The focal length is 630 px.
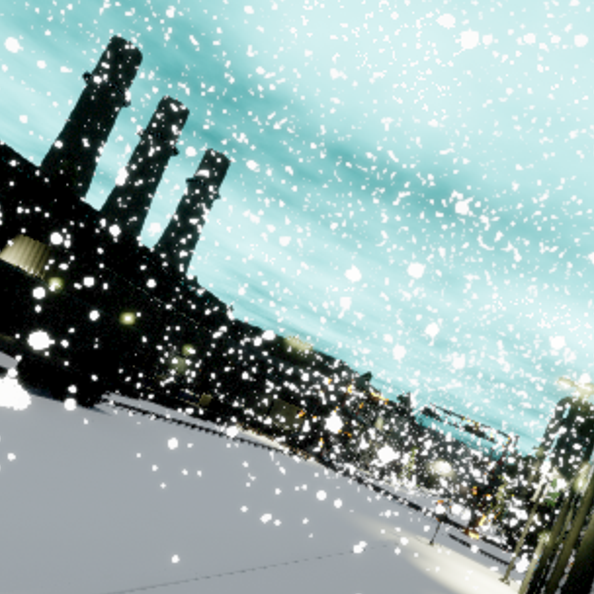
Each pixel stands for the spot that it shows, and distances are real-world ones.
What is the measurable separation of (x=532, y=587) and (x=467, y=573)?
6402 millimetres

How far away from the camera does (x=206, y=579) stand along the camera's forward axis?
383 inches

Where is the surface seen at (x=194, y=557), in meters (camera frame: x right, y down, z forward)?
(-1.99, 5.08, 11.53)

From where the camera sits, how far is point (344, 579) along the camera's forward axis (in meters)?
14.1

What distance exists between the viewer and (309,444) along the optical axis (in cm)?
6843

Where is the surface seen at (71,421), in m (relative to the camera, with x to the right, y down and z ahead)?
(-7.80, 4.38, 21.12)

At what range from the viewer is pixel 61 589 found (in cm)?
695

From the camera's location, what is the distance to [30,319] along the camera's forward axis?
22.2 m

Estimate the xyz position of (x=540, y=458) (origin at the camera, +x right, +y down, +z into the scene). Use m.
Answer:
(23.93, 16.17, 60.23)

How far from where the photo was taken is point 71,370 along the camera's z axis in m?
24.7

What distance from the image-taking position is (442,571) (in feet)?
73.8

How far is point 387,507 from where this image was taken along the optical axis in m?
45.4

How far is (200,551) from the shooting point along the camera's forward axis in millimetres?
12109
